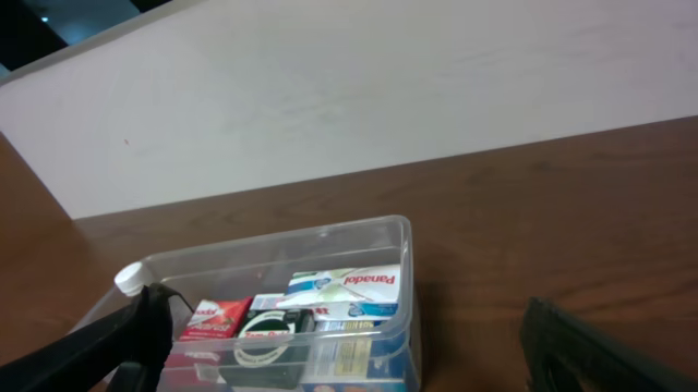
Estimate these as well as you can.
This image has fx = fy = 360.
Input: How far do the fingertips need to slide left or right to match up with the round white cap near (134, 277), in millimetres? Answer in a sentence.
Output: Taken left-right from the claw, the round white cap near (134, 277) is located 213 millimetres left.
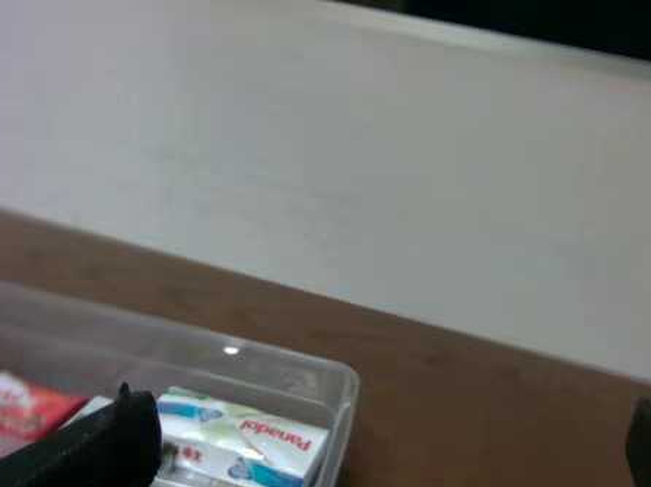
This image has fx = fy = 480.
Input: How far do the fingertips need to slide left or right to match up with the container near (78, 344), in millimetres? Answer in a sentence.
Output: Taken left-right from the claw, the container near (78, 344) is located 239 millimetres left.
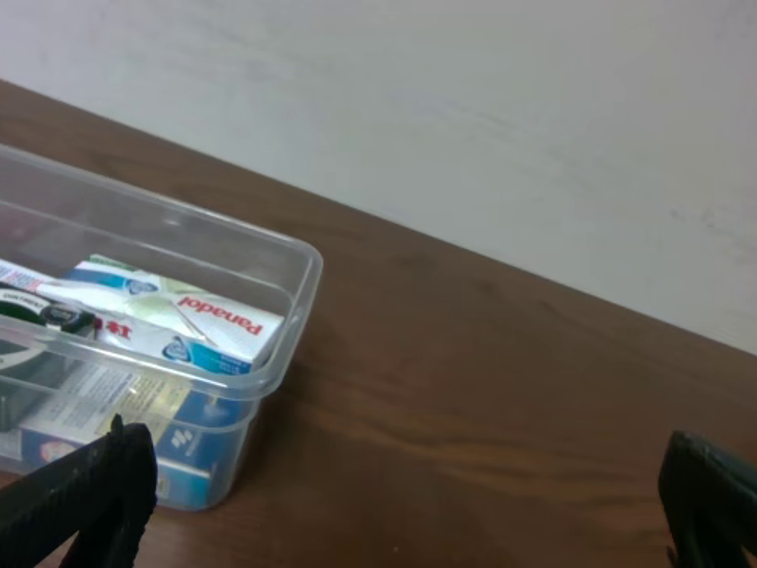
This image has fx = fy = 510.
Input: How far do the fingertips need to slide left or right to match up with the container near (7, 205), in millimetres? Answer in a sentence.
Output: Taken left-right from the claw, the container near (7, 205) is located 242 millimetres left.
